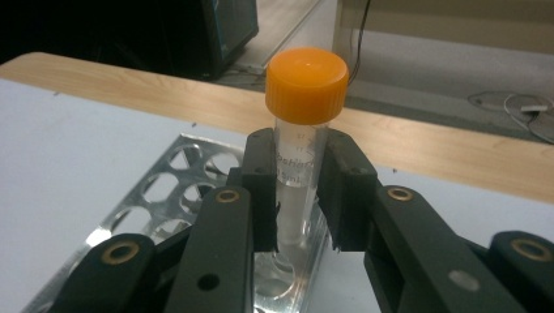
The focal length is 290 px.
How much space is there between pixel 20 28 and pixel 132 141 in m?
1.14

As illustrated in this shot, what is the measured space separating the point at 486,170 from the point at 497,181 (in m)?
0.01

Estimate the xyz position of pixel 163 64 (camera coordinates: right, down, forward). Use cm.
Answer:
(-55.4, -45.2, 139.0)

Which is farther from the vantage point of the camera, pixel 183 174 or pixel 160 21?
pixel 160 21

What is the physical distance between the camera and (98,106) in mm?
328

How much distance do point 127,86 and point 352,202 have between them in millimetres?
404

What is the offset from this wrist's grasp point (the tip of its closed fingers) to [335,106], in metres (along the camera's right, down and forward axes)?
(0.006, -0.019, -0.040)

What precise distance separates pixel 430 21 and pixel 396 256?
1.34 metres

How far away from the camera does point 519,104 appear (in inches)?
56.46

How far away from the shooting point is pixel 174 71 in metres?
1.44

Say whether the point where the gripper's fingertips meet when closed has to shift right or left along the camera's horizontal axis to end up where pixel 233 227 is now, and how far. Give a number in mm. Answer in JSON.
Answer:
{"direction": "left", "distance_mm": 18}

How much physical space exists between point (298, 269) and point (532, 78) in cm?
208.5

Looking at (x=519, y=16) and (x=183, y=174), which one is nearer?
(x=183, y=174)

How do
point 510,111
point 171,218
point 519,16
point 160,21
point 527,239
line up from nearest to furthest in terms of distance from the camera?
point 527,239
point 171,218
point 519,16
point 160,21
point 510,111

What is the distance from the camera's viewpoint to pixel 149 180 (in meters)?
0.15

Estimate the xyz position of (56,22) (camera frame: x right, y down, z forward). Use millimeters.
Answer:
(-871, -530, 1117)

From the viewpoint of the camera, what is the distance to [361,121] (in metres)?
0.32

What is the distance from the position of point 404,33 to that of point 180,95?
45.00 inches

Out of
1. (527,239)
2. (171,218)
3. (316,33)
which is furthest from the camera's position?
(316,33)

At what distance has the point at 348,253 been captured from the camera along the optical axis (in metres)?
0.20

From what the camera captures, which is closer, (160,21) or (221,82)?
(160,21)

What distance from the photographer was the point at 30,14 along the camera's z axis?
102.3 centimetres

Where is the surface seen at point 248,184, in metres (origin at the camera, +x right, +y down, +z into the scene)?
(-0.007, 0.008, 0.076)

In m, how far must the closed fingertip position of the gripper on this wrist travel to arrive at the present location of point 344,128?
0.22

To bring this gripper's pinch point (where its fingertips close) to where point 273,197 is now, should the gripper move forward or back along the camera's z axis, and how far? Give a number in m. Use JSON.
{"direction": "back", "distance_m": 0.035}

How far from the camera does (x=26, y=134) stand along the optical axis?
296mm

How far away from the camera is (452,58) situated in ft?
5.73
